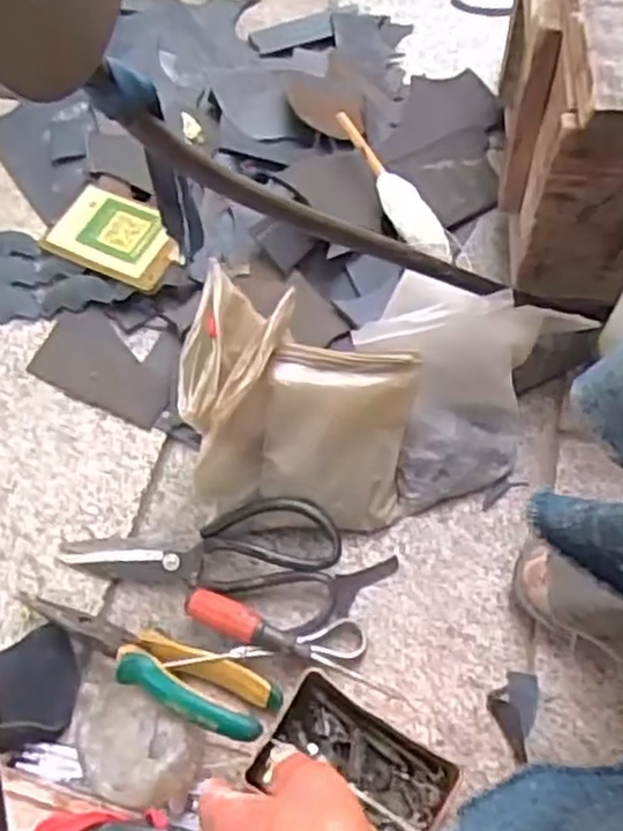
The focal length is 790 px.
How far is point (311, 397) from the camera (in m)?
0.496
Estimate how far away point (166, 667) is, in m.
0.497
